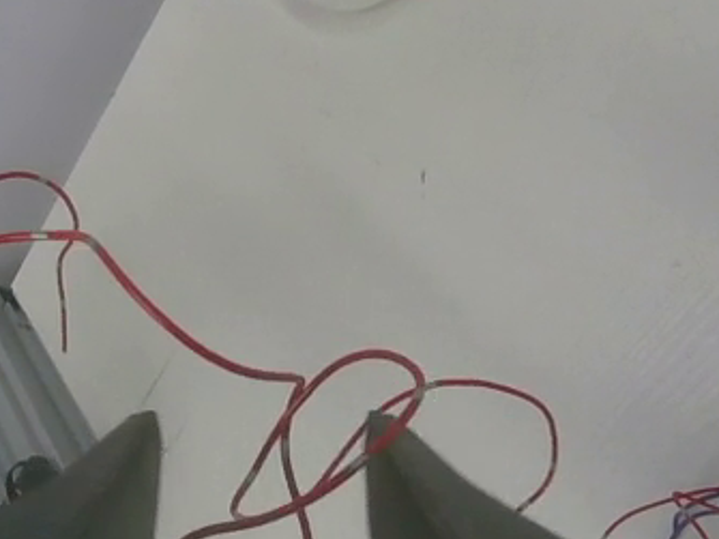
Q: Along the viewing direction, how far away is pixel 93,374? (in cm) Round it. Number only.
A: 57
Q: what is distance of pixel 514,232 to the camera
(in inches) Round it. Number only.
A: 16
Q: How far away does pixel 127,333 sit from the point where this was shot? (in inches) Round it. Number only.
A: 22
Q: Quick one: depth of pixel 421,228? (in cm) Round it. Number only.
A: 43
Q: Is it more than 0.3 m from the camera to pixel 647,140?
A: Yes.
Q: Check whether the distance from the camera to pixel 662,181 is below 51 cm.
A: Yes.
